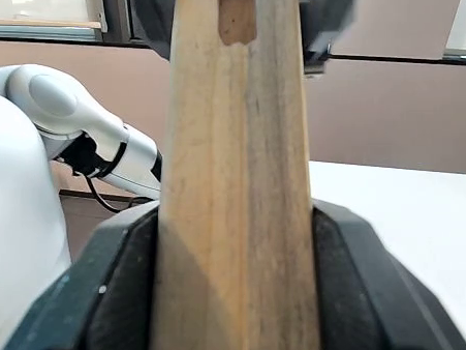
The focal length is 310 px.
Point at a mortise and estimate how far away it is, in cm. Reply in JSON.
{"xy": [237, 0], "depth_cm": 10.0}
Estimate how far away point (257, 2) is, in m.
0.100
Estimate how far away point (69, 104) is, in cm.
31.9
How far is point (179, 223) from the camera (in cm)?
8.2
